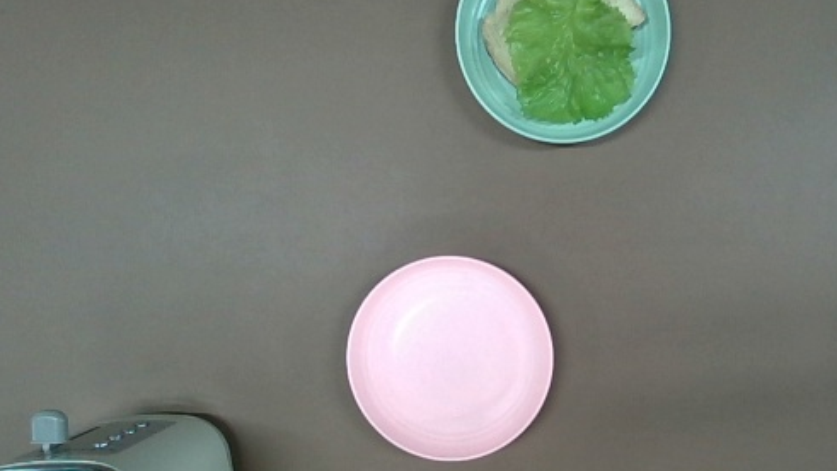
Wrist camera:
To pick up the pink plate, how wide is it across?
approximately 201 mm
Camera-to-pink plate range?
approximately 657 mm
